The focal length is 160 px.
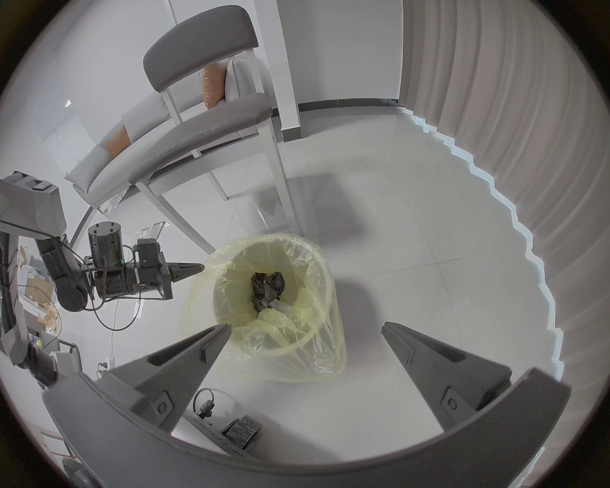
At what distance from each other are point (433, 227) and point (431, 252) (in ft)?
0.400

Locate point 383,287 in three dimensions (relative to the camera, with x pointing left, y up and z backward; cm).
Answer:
(-24.9, -13.5, -47.8)

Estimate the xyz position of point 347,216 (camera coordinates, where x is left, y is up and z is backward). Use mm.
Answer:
(-170, 111, -641)

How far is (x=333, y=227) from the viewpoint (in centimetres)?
62.3

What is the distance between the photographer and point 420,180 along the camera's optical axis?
699 millimetres

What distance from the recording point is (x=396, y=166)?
0.778 metres

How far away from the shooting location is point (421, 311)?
1.371 ft

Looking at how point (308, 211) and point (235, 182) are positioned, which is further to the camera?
point (235, 182)

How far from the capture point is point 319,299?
25.6cm

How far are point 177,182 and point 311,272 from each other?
0.375m

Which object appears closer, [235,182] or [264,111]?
[264,111]

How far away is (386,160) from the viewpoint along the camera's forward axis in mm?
816

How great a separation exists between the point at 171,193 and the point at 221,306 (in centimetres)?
122.6

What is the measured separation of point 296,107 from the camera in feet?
2.995

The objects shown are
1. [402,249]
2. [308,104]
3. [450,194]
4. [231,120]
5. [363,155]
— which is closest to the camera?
[231,120]

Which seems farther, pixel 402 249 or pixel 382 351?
pixel 402 249

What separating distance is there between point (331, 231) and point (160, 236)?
3.145 feet

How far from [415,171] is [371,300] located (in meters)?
0.744

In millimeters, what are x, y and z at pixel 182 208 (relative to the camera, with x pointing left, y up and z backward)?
(756, 218, -865)

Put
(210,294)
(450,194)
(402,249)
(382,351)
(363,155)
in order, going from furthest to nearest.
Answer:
(363,155) → (450,194) → (402,249) → (382,351) → (210,294)

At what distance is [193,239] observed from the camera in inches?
19.47

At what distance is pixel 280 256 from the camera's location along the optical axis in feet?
1.156

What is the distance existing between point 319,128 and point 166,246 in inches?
51.73
